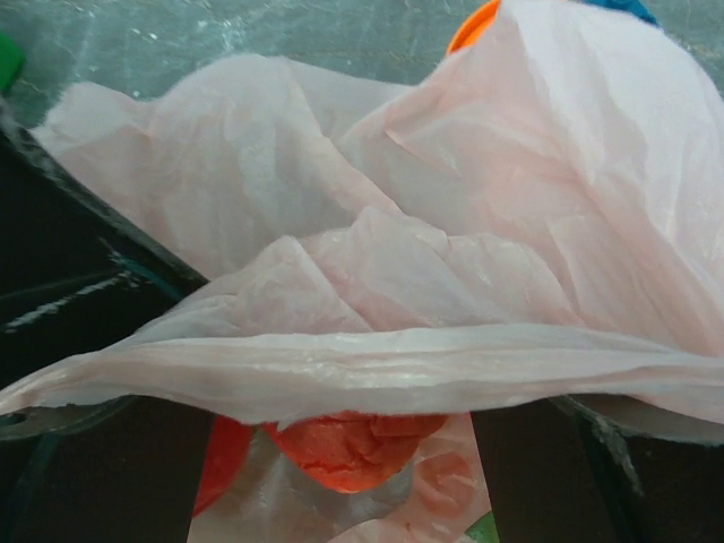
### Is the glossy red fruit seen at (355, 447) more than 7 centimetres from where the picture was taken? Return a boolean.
True

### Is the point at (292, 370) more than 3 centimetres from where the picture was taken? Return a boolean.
True

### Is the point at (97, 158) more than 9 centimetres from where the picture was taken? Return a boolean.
True

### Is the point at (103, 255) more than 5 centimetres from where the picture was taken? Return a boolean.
True

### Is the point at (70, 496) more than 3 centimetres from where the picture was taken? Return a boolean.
True

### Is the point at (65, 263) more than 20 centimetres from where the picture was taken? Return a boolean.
False

